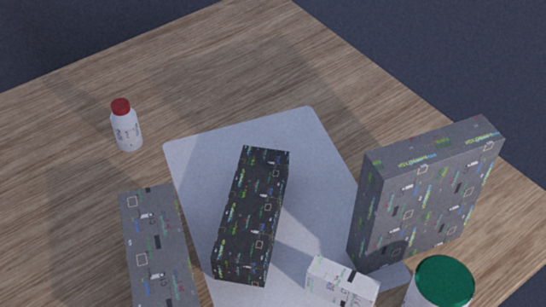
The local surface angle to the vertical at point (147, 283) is 90°.
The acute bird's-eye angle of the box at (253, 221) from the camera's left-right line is 80°.
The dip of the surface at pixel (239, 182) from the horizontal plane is 0°.
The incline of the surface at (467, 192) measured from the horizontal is 90°.
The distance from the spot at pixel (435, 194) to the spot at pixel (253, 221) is 25 centimeters.
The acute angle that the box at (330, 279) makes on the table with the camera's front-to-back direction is 63°.
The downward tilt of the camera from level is 49°.
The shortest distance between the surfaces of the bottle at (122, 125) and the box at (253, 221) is 19 centimeters.
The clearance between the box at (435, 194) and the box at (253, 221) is 11 centimeters.
